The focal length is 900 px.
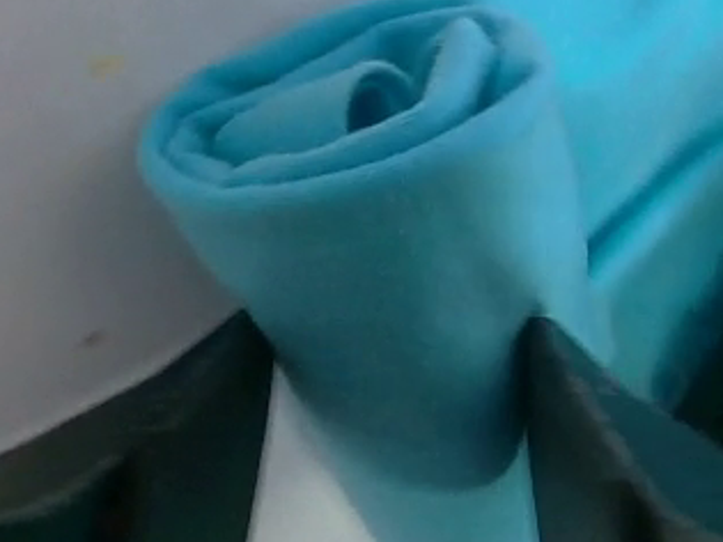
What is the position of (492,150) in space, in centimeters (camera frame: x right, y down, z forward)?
(1.7, -1.5, 11.3)

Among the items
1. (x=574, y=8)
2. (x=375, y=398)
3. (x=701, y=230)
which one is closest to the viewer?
(x=375, y=398)

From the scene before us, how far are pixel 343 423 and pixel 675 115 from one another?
0.103 meters

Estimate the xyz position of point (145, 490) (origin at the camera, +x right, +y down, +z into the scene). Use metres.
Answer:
(-0.020, 0.021, 0.088)

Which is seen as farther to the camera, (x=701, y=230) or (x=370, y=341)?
(x=701, y=230)

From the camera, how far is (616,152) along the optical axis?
0.181 meters

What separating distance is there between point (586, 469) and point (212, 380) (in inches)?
1.87

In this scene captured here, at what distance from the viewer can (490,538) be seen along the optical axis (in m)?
0.157

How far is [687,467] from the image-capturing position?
0.277 ft

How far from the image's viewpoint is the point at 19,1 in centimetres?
11.6

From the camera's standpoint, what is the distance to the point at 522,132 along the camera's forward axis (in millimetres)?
115

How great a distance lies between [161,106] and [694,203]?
0.127 meters

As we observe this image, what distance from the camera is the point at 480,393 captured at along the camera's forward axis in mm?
137

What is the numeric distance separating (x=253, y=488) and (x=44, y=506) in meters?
0.066

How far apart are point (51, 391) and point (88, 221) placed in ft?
0.093

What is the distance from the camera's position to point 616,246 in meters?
0.191

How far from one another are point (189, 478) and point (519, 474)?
0.068 metres

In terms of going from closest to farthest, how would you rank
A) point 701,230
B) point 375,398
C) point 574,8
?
1. point 375,398
2. point 574,8
3. point 701,230

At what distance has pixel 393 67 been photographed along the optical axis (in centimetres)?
12.8

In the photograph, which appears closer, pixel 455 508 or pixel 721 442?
pixel 455 508

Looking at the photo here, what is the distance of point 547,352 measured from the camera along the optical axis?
0.125m

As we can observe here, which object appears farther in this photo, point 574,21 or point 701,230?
point 701,230

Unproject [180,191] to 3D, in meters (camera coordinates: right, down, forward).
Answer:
(-0.023, -0.010, 0.117)
